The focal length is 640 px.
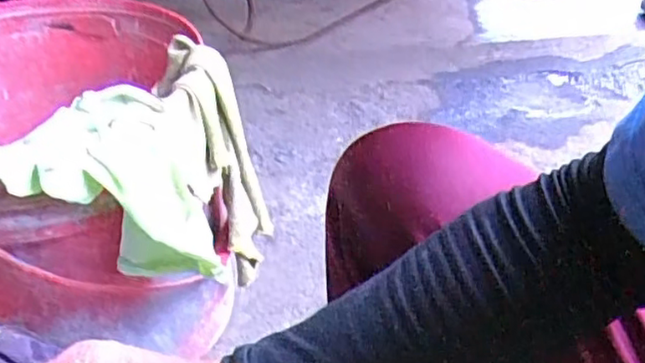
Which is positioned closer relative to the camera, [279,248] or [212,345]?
[212,345]

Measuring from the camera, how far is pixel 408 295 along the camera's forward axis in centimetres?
32.9

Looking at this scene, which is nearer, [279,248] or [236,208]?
[236,208]

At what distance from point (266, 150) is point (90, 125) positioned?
62.0cm

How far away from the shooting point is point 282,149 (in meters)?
1.188

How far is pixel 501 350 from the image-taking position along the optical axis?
1.080 feet

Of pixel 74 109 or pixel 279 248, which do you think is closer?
pixel 74 109

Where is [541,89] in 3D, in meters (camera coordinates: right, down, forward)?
(0.488, -0.205, 1.366)

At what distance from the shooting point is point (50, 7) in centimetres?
80.2

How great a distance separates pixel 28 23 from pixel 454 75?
879 mm

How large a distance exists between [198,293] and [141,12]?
0.333 metres

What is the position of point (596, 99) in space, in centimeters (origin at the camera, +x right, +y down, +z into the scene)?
(60.8, -18.2, 133.9)

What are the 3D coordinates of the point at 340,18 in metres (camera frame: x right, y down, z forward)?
(0.061, -0.477, 1.899)

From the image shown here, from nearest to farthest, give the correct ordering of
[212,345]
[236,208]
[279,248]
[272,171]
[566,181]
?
[566,181]
[236,208]
[212,345]
[279,248]
[272,171]

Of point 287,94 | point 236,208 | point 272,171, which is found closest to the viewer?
point 236,208

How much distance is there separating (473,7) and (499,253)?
5.704ft

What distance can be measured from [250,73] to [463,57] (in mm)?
502

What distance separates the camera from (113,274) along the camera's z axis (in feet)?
2.181

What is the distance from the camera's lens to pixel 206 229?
2.139 ft

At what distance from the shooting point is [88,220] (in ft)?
1.988

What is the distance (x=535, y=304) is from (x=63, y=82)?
69.6 cm

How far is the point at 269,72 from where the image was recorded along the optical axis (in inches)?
55.40

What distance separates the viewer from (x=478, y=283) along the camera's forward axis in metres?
0.313
